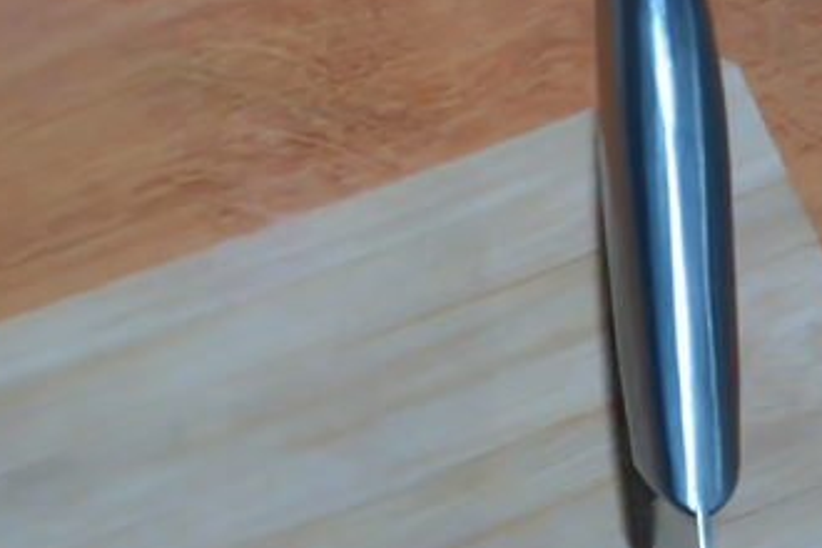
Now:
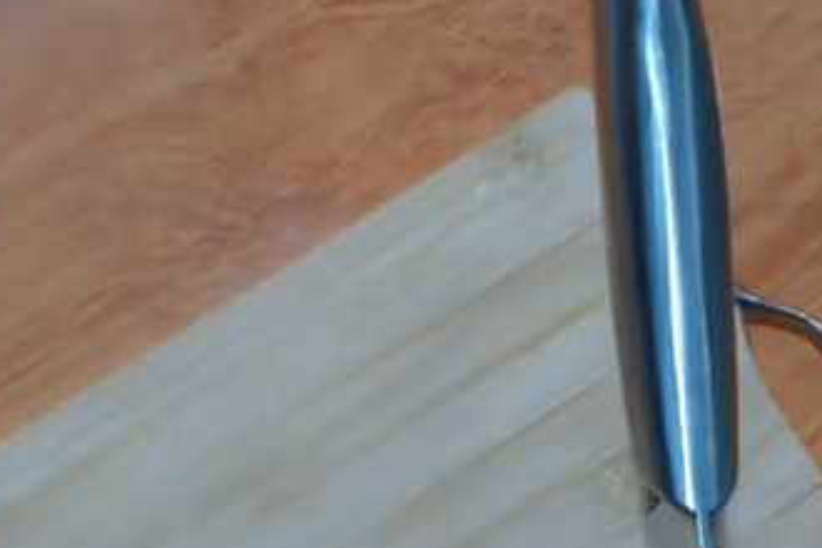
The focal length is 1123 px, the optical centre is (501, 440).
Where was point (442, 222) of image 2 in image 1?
[550, 167]
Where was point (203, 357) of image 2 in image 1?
[267, 261]
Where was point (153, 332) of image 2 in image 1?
[214, 229]
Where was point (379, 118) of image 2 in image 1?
[498, 50]
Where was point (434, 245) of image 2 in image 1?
[538, 189]
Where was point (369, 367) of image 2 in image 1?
[445, 305]
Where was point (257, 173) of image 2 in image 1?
[358, 82]
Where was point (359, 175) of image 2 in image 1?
[467, 106]
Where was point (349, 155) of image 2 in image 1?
[460, 83]
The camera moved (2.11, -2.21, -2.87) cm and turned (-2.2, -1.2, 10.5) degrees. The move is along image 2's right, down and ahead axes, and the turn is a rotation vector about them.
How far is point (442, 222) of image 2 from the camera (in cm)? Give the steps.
Same point in image 1: (550, 167)
Lens distortion: small
Corrected for the turn = (550, 167) rotated by (2.2, 1.2, -10.5) degrees = (519, 114)
Shift in y = 114 - 222 = -108 px
Pixels from centre = 114 - 440 = -326 px
Depth = (focal length · move down - pixels from centre · move ahead) / shift = (1123 · (-2.21) - (-326) · (-2.87)) / (-108) = (-2481.83 - 935.62) / (-108) = -3417.45 / (-108) = 31.6 cm
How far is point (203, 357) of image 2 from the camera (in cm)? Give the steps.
Same point in image 1: (267, 261)
Lens distortion: small
Corrected for the turn = (267, 261) rotated by (2.2, 1.2, -10.5) degrees = (257, 261)
Shift in y = 261 - 357 = -96 px
Pixels from centre = 261 - 440 = -179 px
Depth = (focal length · move down - pixels from centre · move ahead) / shift = (1123 · (-2.21) - (-179) · (-2.87)) / (-96) = (-2481.83 - 513.73) / (-96) = -2995.56 / (-96) = 31.2 cm
